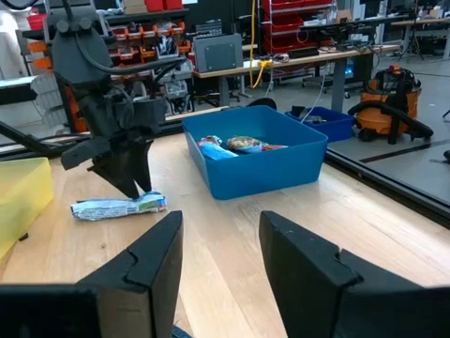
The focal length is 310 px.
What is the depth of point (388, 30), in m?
4.58
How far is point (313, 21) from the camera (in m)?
3.47
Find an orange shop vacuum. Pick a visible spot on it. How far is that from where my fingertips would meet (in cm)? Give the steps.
Where the fingertips would meet: at (221, 222), depth ~ 10.9 cm
Orange shop vacuum: at (385, 111), depth ~ 234.3 cm
Forward = object depth - fingertip depth = 234.3 - 10.9 = 223.4 cm
Right of the fingertips ~ 149.2 cm
Down from the fingertips ~ -47.5 cm
Distance = sqrt(forward**2 + right**2 + down**2) = sqrt(223.4**2 + 149.2**2 + (-47.5)**2) = 272.8 cm
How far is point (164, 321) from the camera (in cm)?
7.2
